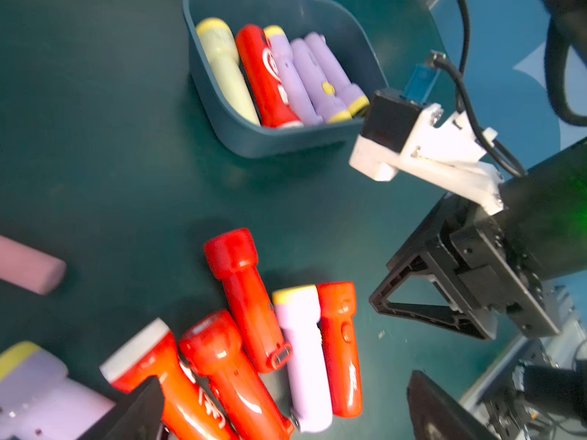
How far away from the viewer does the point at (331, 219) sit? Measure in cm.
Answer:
about 32.0 cm
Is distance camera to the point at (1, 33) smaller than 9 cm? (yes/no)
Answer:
no
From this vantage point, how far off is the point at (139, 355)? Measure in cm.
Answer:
about 15.6 cm
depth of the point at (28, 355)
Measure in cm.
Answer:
about 14.0 cm
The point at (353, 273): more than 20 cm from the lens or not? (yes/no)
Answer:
yes
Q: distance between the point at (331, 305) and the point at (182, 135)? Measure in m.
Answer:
about 0.226 m
